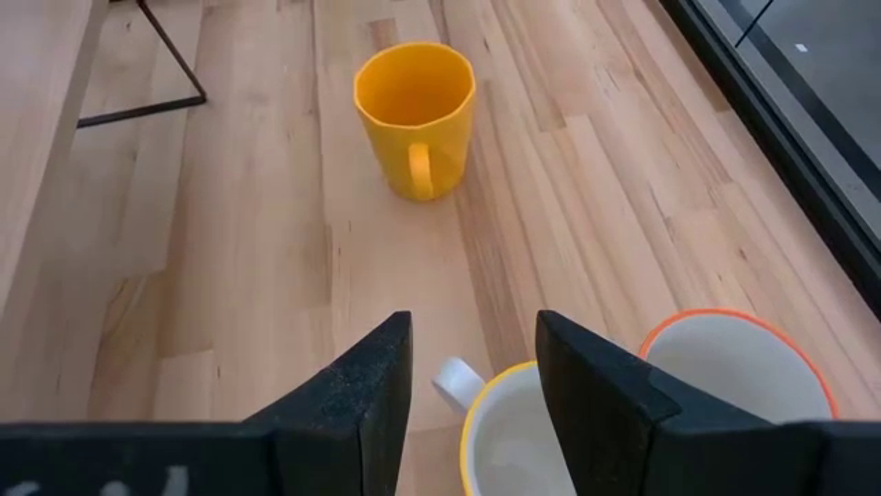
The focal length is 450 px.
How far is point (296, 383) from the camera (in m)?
0.324
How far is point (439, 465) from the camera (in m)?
0.296
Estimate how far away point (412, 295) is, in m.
0.352
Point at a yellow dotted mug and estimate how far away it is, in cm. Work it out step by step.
Location: (415, 81)
Opposite edges: (364, 121), (471, 121)
Apparent size = 471 − 364 = 107 px
Actual size ≈ 7.7 cm
Distance = focal length × actual size ÷ apparent size = 450 × 7.7 ÷ 107 = 32.4 cm
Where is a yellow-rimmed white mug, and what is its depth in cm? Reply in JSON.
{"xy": [512, 463], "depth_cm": 25.4}
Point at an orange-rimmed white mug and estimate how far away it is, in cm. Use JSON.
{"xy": [713, 346], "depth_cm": 22.6}
